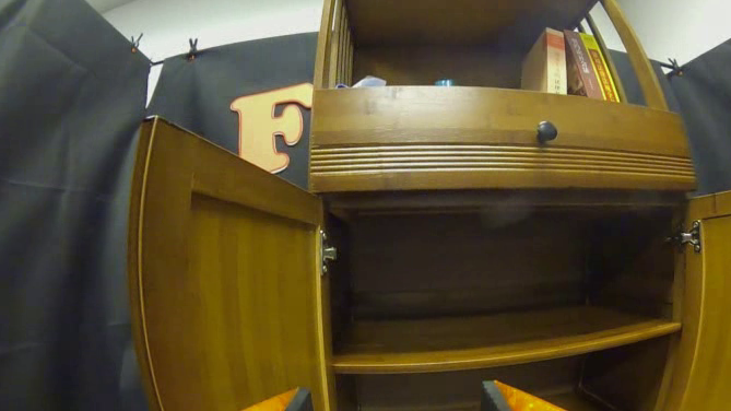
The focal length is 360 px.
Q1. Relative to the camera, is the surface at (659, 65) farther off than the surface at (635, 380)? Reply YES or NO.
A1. YES.

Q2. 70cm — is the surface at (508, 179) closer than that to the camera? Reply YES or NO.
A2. YES.

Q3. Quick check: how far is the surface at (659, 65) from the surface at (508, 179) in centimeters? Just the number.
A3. 150

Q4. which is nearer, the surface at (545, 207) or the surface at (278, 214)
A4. surface at (278, 214)

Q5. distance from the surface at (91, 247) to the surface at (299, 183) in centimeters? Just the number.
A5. 64

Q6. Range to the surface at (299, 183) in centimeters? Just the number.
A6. 100

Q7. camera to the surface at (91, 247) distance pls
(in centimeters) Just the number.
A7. 71

